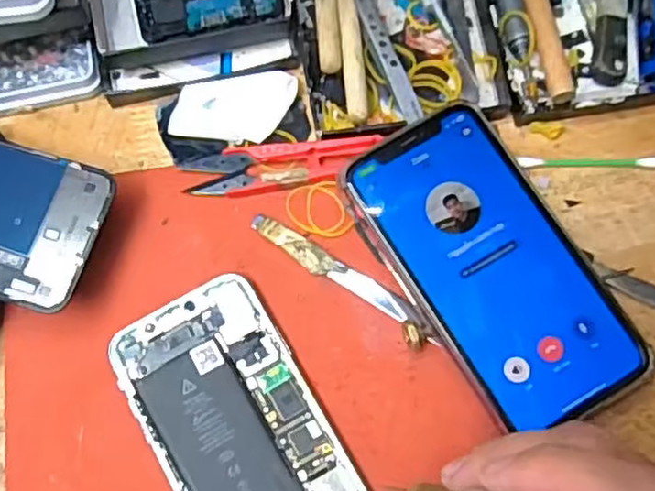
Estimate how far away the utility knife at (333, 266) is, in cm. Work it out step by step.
Edges: (252, 220), (414, 321)
Physical span across the line of sight ≈ 9.1 cm
Span in the image = √((414 − 252)² + (321 − 220)²) = 191 px
Focal length ≈ 670 px
Depth = focal length × physical span / span in the image = 670 × 9.1 / 191 = 31.9 cm
